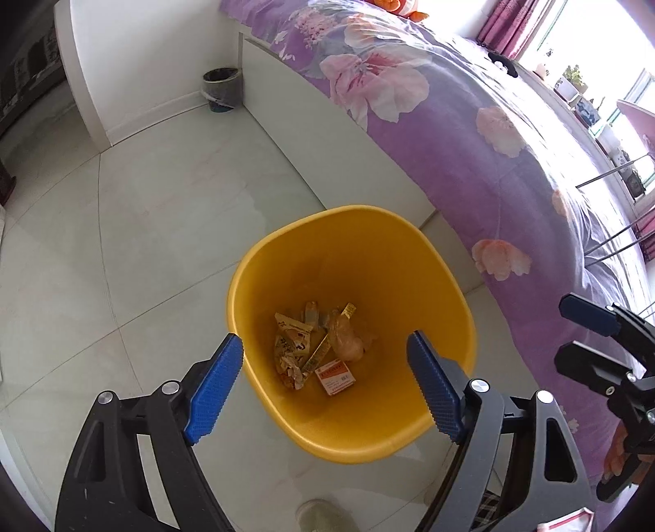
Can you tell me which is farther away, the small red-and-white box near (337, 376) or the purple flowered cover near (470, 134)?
small red-and-white box
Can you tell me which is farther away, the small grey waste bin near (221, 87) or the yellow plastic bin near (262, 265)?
small grey waste bin
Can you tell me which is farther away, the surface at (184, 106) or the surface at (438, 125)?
surface at (184, 106)
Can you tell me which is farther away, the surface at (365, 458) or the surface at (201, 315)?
surface at (201, 315)
